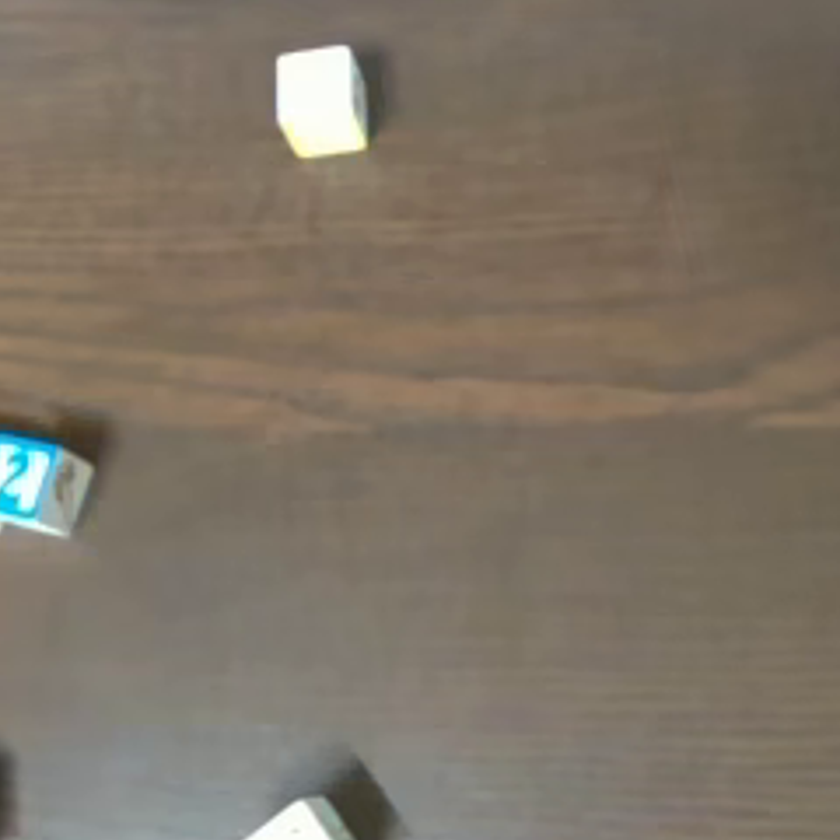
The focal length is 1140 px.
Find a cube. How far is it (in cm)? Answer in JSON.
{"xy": [320, 78], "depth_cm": 44.7}
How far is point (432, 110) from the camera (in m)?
0.468
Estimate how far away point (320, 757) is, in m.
0.405
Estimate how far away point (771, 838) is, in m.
0.371
